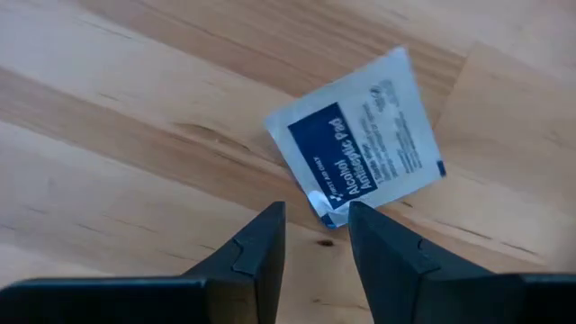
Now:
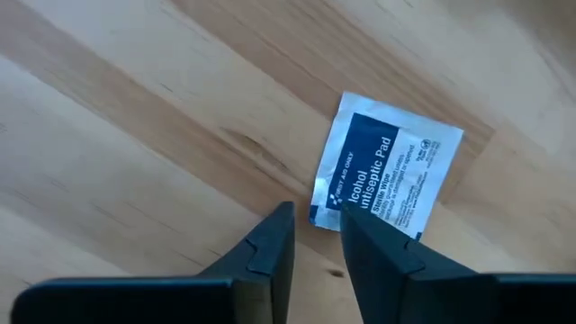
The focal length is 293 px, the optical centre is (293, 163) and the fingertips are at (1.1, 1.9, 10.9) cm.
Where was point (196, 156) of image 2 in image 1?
[156, 156]
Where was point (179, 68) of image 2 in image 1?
[117, 76]
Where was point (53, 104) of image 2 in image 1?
[14, 139]
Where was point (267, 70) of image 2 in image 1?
[204, 56]
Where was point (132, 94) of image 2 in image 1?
[78, 111]
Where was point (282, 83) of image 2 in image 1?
[221, 65]
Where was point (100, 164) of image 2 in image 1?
[70, 183]
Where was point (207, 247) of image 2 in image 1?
[197, 243]
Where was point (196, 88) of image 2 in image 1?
[138, 91]
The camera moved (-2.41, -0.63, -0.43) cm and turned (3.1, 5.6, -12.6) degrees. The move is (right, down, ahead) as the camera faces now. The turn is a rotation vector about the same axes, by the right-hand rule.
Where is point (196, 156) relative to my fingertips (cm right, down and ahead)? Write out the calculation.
In image 1: (156, 156)
Lens distortion: small
Without the rotation = (156, 156) rotated by (-3.1, -5.6, 12.6) degrees = (123, 137)
Disparity in x = 123 − 196 = -73 px
Pixels from centre = 123 − 293 = -170 px
Depth = (focal length × move right − pixels from centre × move ahead) ÷ disparity = (293 × (-2.41) − (-170) × (-0.43)) ÷ (-73) = (-706.13 − 73.1) ÷ (-73) = -779.23 ÷ (-73) = 10.7 cm
Right of the camera = (x − centre x) × depth ÷ focal length = (196 − 293) × 10.7 ÷ 293 = -3.5 cm
Down from the camera = (y − centre y) × depth ÷ focal length = (156 − 163) × 10.7 ÷ 293 = -0.3 cm
Offset = (right, down, depth) − fingertips = (-3.5, -0.3, 10.7) − (1.1, 1.9, 10.9) = (-4.6, -2.2, -0.2) cm
Between the fingers? no
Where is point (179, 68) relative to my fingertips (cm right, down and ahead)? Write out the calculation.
In image 1: (117, 76)
Lens distortion: small
Without the rotation = (117, 76) rotated by (-3.1, -5.6, 12.6) degrees = (103, 47)
Disparity in x = 103 − 179 = -76 px
Pixels from centre = 103 − 293 = -190 px
Depth = (focal length × move right − pixels from centre × move ahead) ÷ disparity = (293 × (-2.41) − (-190) × (-0.43)) ÷ (-76) = (-706.13 − 81.7) ÷ (-76) = -787.83 ÷ (-76) = 10.4 cm
Right of the camera = (x − centre x) × depth ÷ focal length = (179 − 293) × 10.4 ÷ 293 = -4.0 cm
Down from the camera = (y − centre y) × depth ÷ focal length = (68 − 163) × 10.4 ÷ 293 = -3.4 cm
Offset = (right, down, depth) − fingertips = (-4.0, -3.4, 10.4) − (1.1, 1.9, 10.9) = (-5.1, -5.3, -0.5) cm
Between the fingers? no
